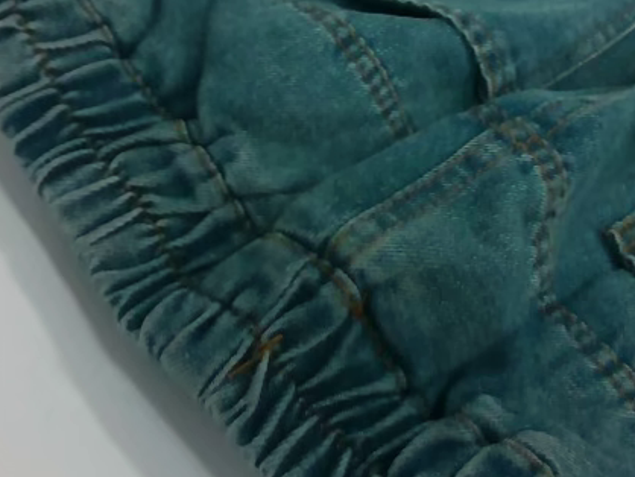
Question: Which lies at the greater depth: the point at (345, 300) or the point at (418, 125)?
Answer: The point at (418, 125).

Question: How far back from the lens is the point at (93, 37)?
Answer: 26.4 centimeters.

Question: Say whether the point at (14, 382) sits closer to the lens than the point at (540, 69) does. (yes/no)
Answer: Yes.

